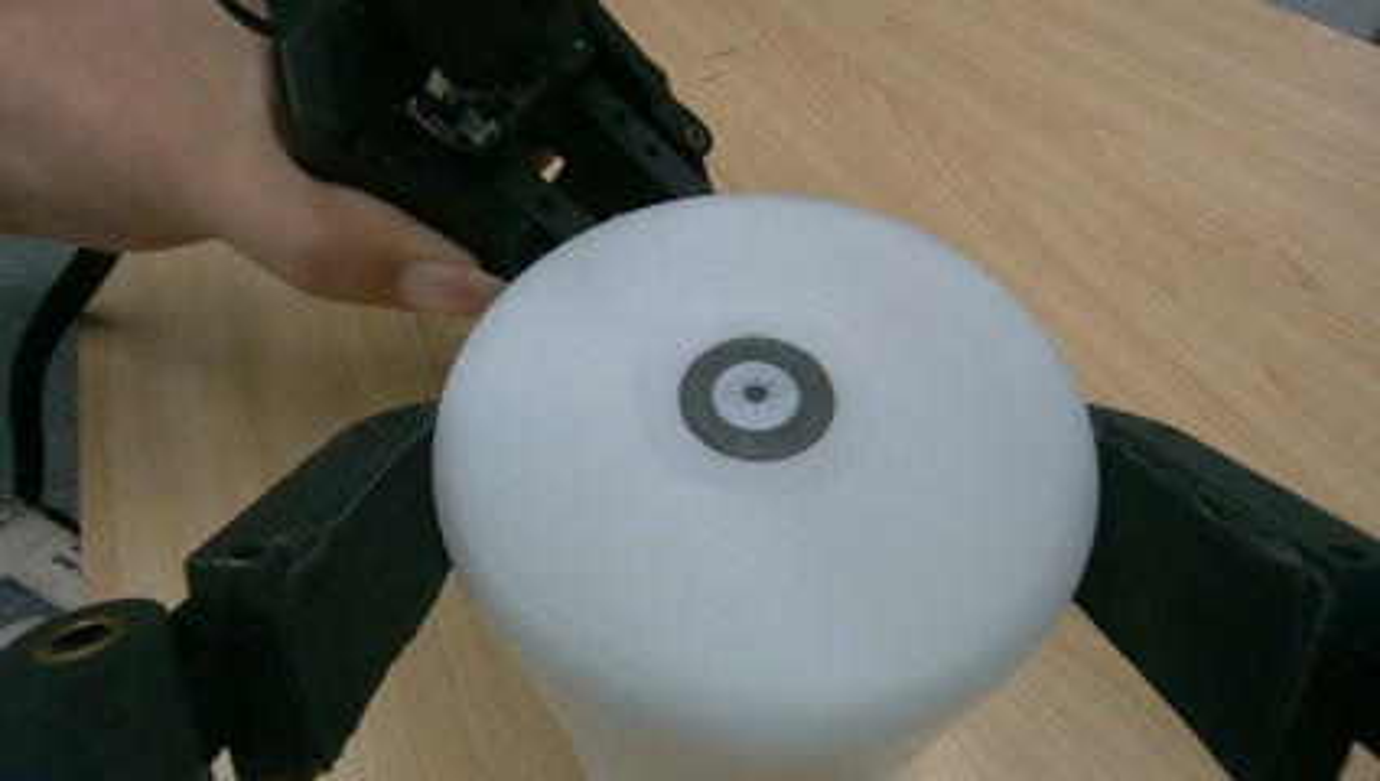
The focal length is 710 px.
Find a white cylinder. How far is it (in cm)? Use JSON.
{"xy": [769, 457], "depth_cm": 7.5}
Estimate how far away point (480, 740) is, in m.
0.177
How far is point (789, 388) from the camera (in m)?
0.080
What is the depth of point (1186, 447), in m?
0.077
